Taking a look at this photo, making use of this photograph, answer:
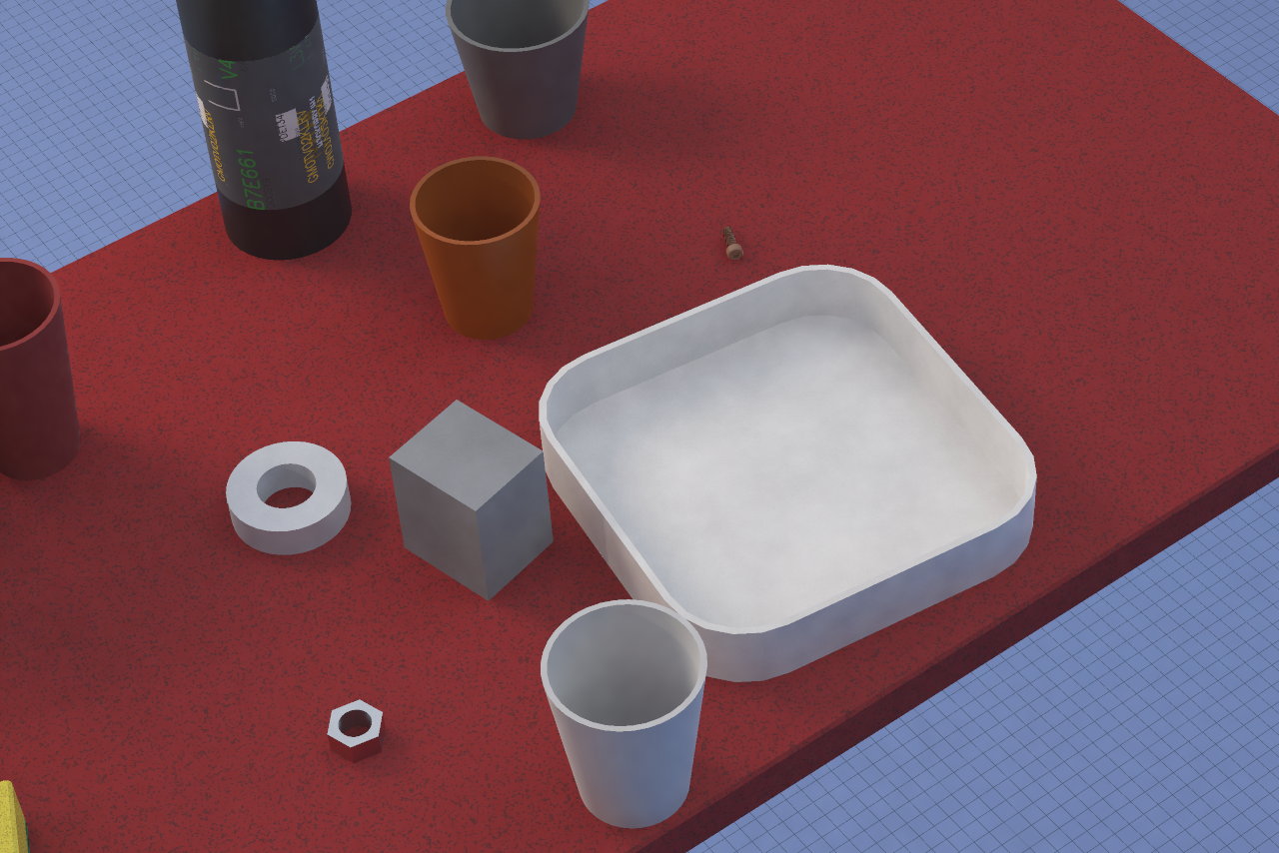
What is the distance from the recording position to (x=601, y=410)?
61.00 inches

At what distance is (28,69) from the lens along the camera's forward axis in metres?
3.25

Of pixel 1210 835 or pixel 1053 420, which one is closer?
pixel 1053 420

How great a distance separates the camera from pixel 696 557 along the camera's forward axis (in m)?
1.47

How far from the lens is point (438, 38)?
3.25 metres

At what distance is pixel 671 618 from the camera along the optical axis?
133.2cm

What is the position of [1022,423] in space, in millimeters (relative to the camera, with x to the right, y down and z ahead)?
(208, -2, 1531)

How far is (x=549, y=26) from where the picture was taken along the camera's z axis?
172.3 cm

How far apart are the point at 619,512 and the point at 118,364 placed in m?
0.31

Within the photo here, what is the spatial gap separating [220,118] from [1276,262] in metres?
0.60

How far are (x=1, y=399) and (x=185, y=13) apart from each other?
234 mm

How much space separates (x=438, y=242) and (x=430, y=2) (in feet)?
5.94

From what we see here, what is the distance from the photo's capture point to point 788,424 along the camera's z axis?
153.5cm

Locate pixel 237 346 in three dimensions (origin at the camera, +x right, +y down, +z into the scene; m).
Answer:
(-0.229, -0.046, 1.602)

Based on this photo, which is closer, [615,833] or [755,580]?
[615,833]

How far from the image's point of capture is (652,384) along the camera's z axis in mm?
1561

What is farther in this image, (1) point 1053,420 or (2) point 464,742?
(1) point 1053,420

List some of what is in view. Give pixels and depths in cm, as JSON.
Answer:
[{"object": "cup", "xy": [483, 270], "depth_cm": 154.5}, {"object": "tray", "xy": [787, 467], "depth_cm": 151.3}]
